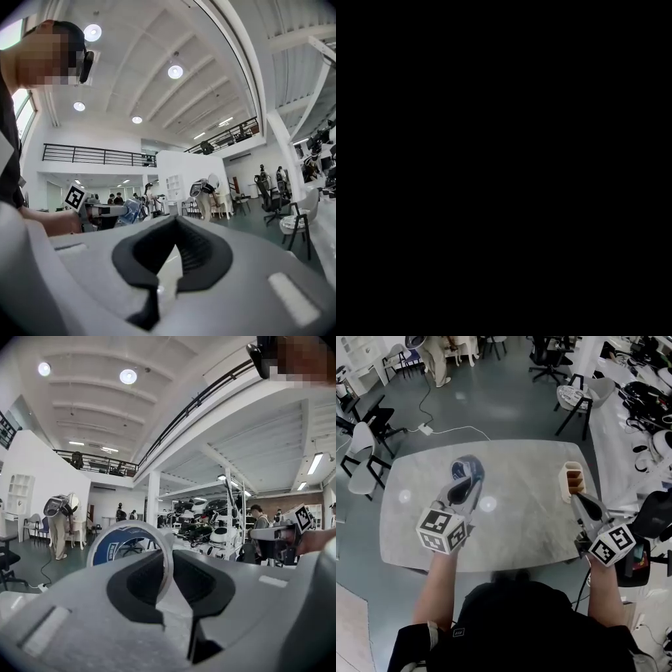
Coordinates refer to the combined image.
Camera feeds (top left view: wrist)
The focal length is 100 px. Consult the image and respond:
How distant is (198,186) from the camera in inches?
105.19

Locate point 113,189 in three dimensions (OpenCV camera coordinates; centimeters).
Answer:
(-426.9, 169.9, 714.4)

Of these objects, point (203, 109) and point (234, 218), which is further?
point (203, 109)

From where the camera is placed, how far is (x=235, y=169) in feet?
15.856

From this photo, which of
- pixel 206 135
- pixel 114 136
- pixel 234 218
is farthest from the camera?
pixel 206 135

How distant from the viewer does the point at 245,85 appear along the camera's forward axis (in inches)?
120.30

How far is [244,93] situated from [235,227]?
600.8cm

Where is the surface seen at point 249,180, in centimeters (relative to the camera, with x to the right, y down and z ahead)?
(431.0, 69.0, 424.9)

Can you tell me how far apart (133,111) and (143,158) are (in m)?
3.343

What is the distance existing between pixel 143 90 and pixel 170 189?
5499mm

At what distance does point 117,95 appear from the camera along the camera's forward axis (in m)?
4.574

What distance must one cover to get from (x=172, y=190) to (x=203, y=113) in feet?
19.318

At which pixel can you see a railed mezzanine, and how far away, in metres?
(95, 154), 4.687 metres

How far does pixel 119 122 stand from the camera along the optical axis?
5.841m

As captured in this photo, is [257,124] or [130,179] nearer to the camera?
[257,124]

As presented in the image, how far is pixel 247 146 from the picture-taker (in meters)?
3.715

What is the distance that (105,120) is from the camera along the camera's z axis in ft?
17.467

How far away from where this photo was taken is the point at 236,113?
19.846ft
